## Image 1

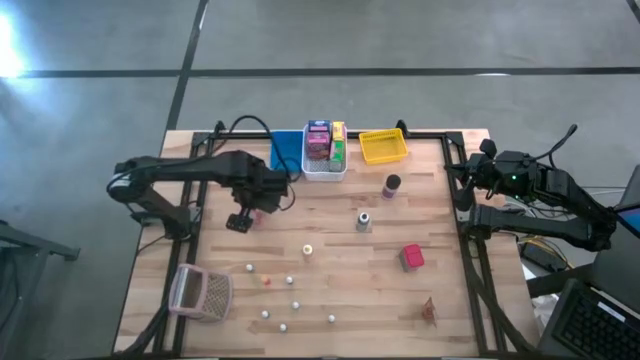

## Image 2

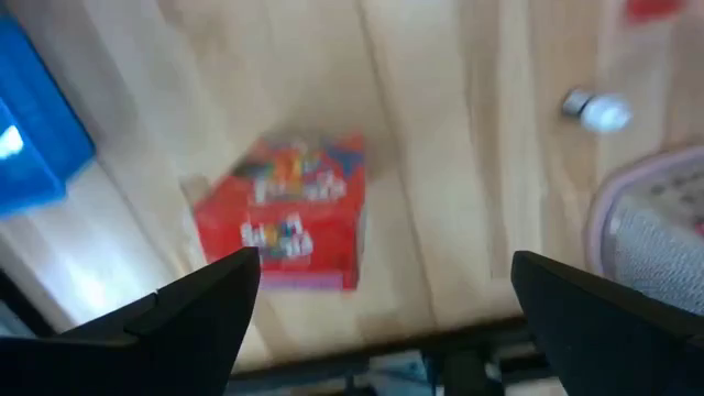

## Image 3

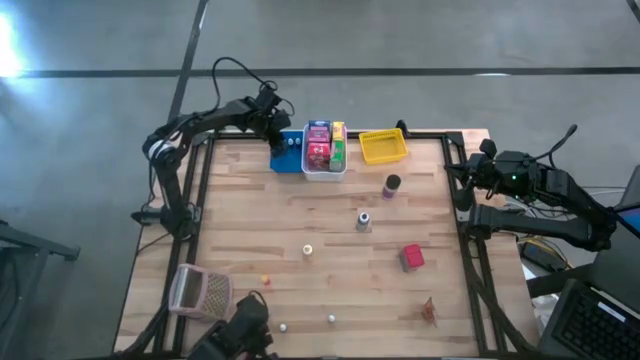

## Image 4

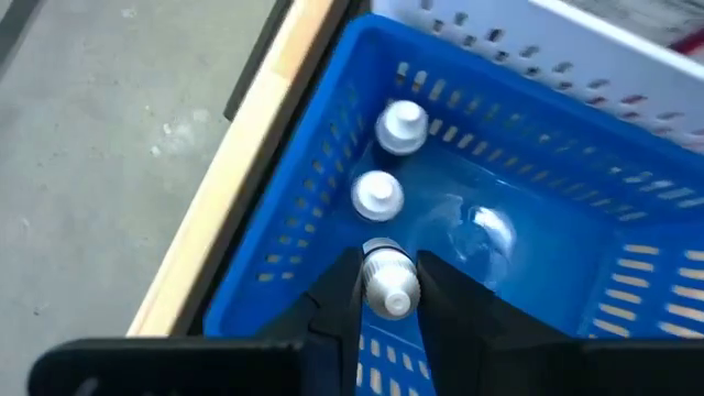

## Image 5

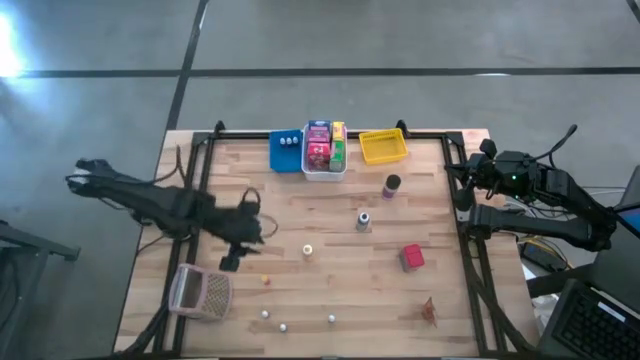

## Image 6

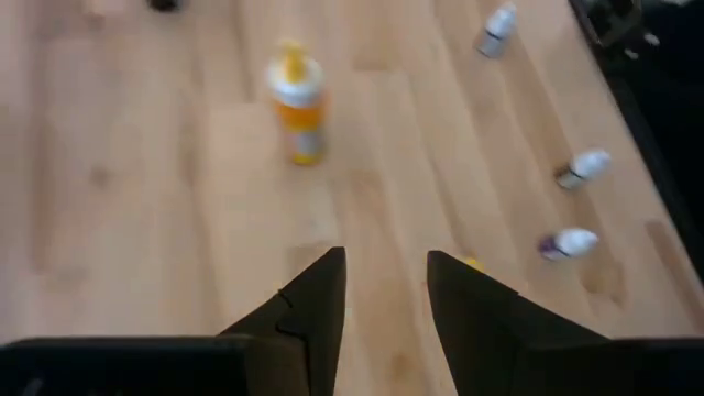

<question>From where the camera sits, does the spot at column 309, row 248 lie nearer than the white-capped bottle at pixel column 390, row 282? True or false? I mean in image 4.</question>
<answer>false</answer>
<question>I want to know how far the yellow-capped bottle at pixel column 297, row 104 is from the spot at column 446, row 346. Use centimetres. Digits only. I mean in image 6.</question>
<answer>15.8</answer>
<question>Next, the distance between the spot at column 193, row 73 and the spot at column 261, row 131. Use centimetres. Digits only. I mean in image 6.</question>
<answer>8.1</answer>
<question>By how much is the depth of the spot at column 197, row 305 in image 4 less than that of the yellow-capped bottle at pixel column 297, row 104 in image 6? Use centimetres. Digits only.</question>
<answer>6.4</answer>
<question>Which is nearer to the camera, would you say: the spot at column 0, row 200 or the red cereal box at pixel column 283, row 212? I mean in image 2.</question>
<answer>red cereal box at pixel column 283, row 212</answer>
